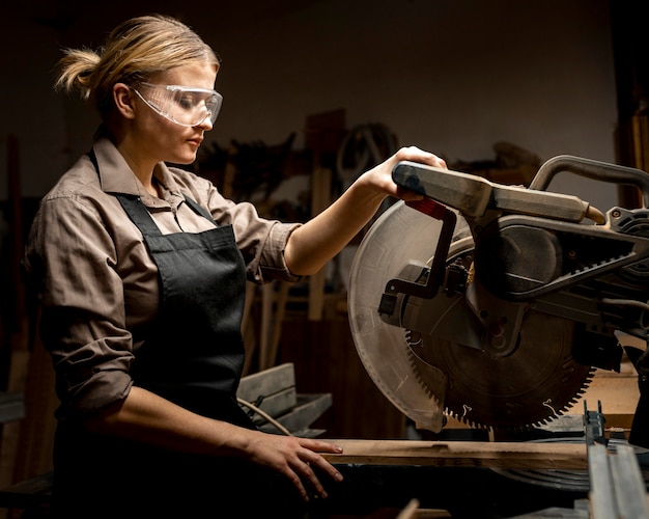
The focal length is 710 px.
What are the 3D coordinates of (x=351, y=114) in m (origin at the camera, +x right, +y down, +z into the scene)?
(0.17, -0.88, 4.32)

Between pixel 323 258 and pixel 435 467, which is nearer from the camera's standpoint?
pixel 435 467

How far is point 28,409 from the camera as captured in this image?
362 centimetres

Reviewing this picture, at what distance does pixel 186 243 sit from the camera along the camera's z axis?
4.82 ft

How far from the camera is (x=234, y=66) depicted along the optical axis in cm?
472

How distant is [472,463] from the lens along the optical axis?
54.1 inches

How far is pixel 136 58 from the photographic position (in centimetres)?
146

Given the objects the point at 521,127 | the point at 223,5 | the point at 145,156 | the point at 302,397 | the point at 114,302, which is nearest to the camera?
the point at 114,302

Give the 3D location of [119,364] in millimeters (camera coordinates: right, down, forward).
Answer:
(-368, 189, 1267)

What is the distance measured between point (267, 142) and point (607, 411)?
3.27 meters

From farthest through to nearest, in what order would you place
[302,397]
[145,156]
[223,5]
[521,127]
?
[223,5] > [521,127] > [302,397] > [145,156]

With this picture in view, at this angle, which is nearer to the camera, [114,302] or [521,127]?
[114,302]

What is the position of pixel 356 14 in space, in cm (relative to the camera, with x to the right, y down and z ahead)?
(19, -149, 429)

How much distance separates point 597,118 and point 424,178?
2.64 m

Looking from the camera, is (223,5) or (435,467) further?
(223,5)

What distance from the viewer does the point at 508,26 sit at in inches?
150

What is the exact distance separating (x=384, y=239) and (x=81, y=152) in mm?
4270

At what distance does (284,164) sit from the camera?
450cm

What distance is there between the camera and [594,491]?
0.84 meters

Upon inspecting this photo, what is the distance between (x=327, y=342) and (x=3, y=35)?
2.99 metres

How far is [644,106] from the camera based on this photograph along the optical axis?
3160 millimetres

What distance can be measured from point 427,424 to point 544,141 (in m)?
2.61

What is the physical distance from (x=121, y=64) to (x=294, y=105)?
10.3 ft
